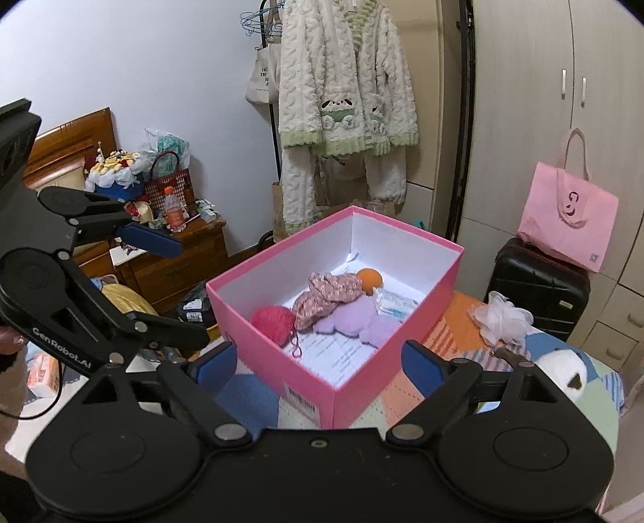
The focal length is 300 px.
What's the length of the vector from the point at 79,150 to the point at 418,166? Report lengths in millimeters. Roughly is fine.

1443

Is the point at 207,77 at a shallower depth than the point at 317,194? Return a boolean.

True

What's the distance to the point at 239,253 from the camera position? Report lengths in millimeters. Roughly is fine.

1673

